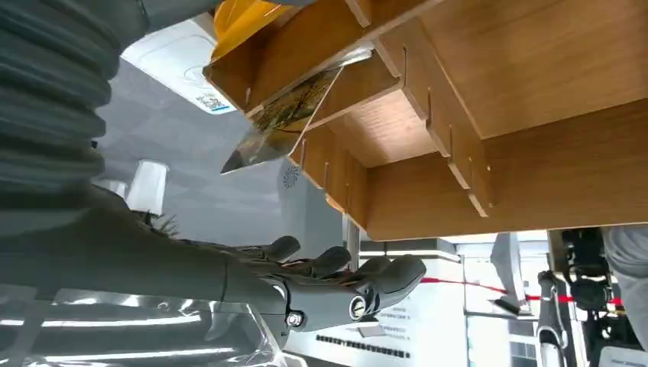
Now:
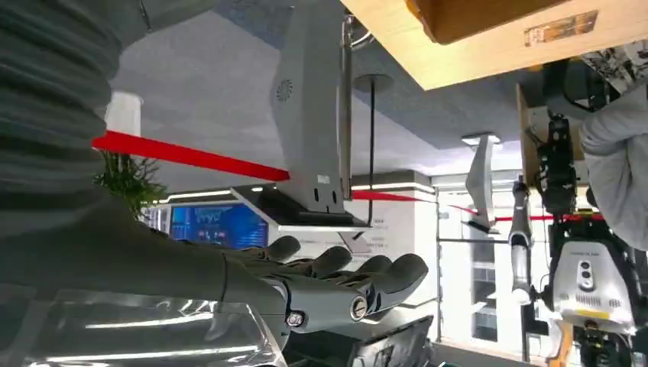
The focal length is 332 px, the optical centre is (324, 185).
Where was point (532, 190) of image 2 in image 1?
[560, 278]
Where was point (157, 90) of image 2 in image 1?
[182, 159]
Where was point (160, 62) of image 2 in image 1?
[185, 136]
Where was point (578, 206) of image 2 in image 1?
[614, 302]
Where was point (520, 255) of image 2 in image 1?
[551, 355]
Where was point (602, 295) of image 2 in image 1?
out of view
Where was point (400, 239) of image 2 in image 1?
[423, 312]
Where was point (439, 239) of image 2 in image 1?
[466, 313]
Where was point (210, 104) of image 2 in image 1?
[231, 172]
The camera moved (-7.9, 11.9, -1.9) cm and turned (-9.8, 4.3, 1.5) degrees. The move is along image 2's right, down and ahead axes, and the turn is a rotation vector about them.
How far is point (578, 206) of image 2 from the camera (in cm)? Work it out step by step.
Same point in image 1: (614, 302)
Lens distortion: small
Without the rotation = (614, 302) rotated by (9.8, -4.3, -1.5) degrees = (564, 230)
Parallax in y = 230 - 206 = 24 px
Pixels from centre = 230 - 185 = 45 px
Depth = (focal length * move down - pixels from centre * move ahead) / parallax = (332 * 11.9 - 45 * (-1.9)) / 24 = (3950.8 - (-85.5)) / 24 = 4036.3 / 24 = 168.2 cm
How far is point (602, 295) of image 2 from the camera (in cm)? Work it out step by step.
Same point in image 1: out of view, so can't triangulate
Depth by eye ~ 142.0 cm
